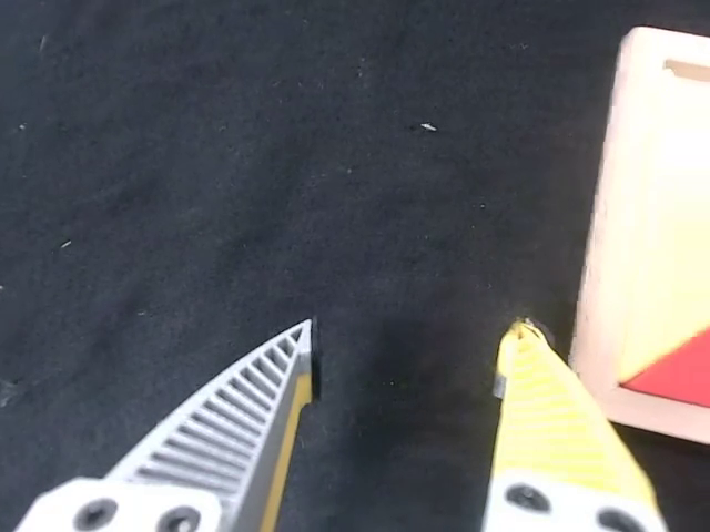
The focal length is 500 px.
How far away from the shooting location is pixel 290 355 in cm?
11.9

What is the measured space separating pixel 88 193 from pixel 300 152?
0.070 meters

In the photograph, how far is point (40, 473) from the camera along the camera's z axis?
14.8 cm

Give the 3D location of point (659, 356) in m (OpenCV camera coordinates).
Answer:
(0.086, 0.026, 0.138)

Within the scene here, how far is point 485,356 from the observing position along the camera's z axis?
14.6cm

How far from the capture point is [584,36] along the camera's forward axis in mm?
165

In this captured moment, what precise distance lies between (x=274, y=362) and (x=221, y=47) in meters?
0.115

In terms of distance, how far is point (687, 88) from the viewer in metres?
0.155

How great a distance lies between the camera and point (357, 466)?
142mm

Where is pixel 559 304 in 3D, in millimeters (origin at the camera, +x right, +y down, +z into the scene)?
(63, 13, 147)

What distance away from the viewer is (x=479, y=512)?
0.137m

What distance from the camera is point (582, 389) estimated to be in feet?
0.339

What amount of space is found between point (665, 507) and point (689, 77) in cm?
12.6

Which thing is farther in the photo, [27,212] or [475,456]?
[27,212]

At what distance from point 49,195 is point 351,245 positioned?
101 mm

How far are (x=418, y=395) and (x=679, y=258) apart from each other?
0.273 feet

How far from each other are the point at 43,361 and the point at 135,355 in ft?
0.095

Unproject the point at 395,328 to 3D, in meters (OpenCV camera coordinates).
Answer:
(0.016, 0.020, 0.149)

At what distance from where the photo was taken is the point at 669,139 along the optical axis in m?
0.151
